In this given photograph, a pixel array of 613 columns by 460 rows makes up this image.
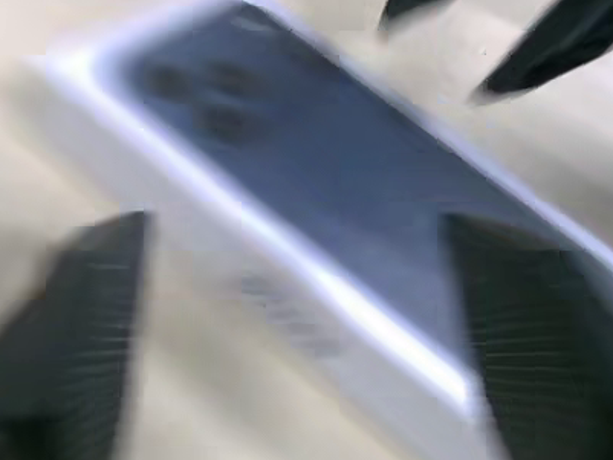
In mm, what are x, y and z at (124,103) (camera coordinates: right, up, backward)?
(-44, 31, -139)

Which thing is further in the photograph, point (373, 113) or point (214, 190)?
point (373, 113)

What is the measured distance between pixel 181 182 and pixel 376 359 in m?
0.059

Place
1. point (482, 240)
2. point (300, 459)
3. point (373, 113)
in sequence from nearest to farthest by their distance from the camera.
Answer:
point (482, 240) < point (300, 459) < point (373, 113)

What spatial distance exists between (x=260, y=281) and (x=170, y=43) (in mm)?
71

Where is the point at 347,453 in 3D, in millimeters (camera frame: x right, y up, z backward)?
(9, -50, -140)

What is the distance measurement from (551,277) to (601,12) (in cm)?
11.7

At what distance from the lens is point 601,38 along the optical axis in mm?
173

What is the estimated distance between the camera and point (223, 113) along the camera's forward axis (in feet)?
0.498

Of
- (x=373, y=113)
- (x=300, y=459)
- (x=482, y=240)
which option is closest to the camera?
(x=482, y=240)

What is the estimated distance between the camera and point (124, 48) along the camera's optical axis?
150 mm

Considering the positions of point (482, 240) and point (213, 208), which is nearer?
point (482, 240)

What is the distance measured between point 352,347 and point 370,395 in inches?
0.56

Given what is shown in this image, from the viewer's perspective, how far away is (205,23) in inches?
6.81

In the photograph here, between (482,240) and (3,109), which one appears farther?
(3,109)

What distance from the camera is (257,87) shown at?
0.165 m

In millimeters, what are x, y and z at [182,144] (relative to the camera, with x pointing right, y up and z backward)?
(-29, 20, -139)

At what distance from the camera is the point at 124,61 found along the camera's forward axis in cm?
14.7

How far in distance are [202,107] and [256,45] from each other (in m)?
0.039

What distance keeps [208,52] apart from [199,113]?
0.027m

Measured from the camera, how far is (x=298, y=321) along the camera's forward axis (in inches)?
5.58

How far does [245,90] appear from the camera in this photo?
0.162m

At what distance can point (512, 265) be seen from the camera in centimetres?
8.7
